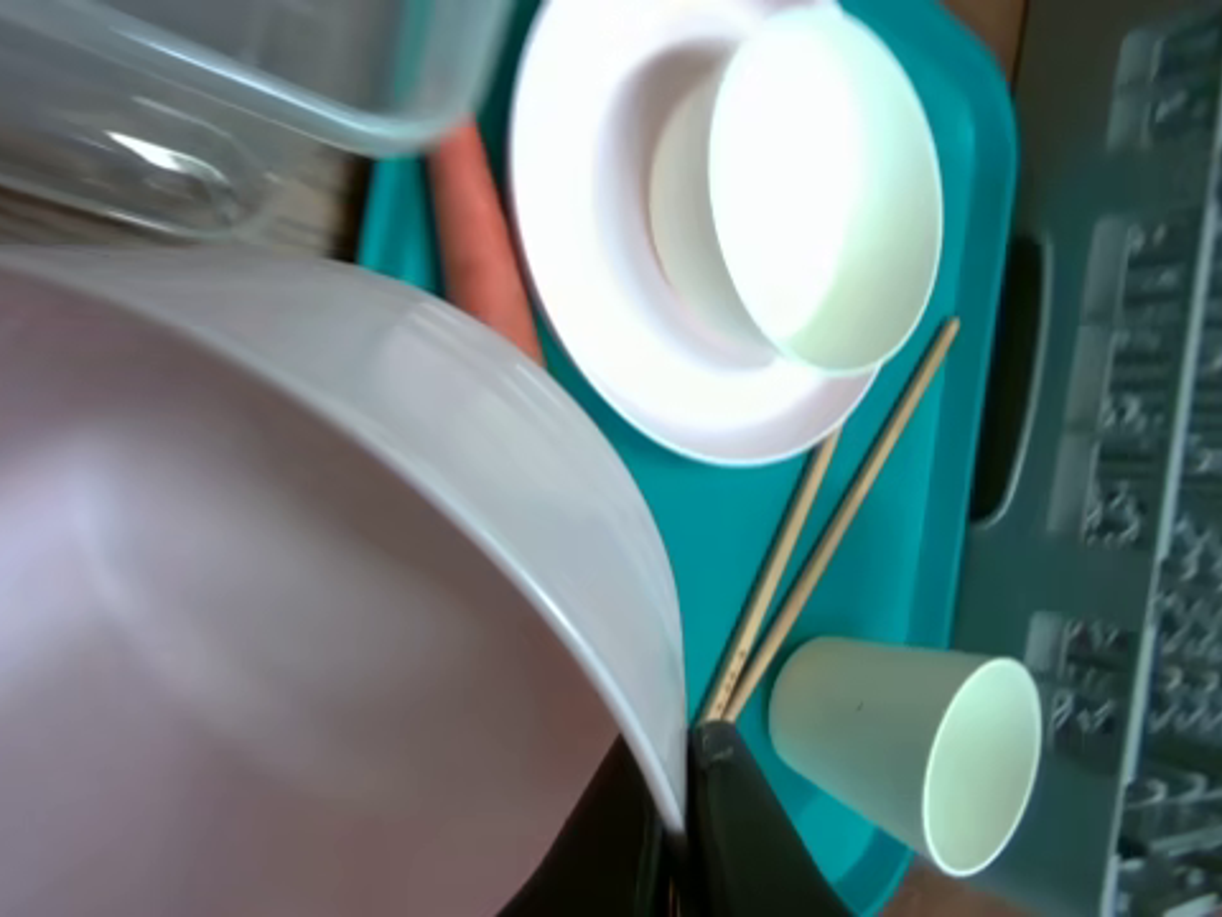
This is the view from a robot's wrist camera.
1. Looking at this picture, how long is the cup @ x=902, y=724 (millimeters)? A rough figure will do.
approximately 101 mm
2. Is the cup @ x=902, y=724 small enough across to fit a 100 mm opening? True or false?
true
3. Estimate the camera's range to the cup @ x=902, y=724. Answer in millimeters. A rough figure will do.
approximately 284 mm
